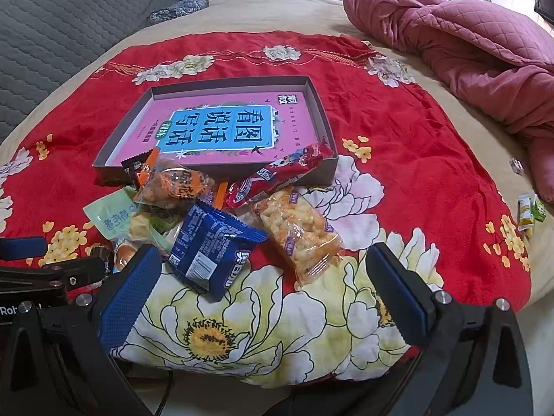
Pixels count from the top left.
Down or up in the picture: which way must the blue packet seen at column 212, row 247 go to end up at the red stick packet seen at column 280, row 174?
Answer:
up
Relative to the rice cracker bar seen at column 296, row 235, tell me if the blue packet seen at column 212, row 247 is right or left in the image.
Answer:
left
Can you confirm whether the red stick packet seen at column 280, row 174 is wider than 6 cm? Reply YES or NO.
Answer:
NO
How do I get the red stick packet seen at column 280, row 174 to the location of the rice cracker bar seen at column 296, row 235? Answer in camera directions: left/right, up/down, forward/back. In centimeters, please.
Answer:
right 1.1; down 4.9; back 3.2
